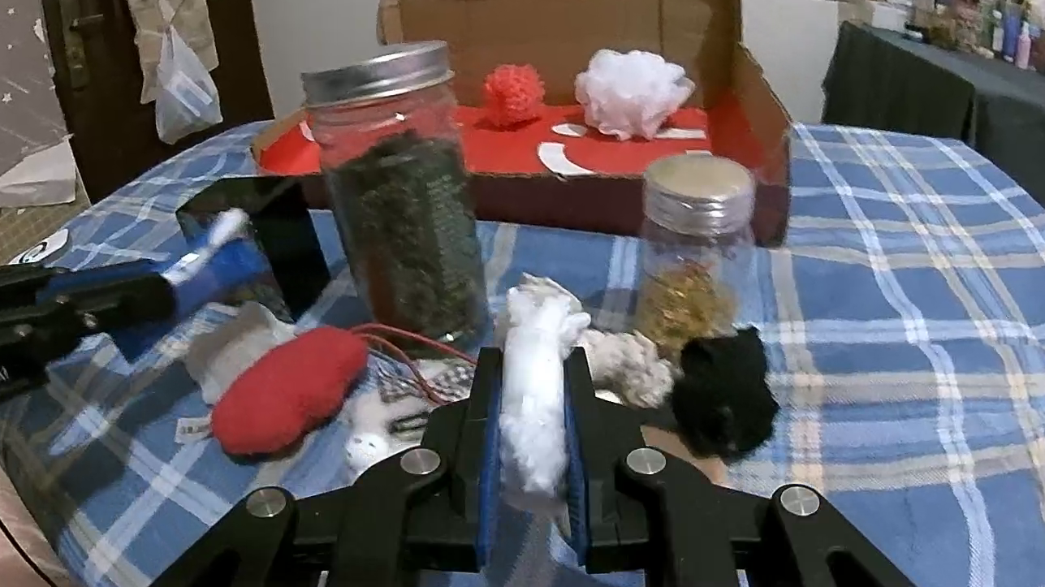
[INFO] the jar at [385, 129] width estimate (cm): 5
[INFO] closer: the metal lid at [403, 67] or the box at [489, 34]: metal lid
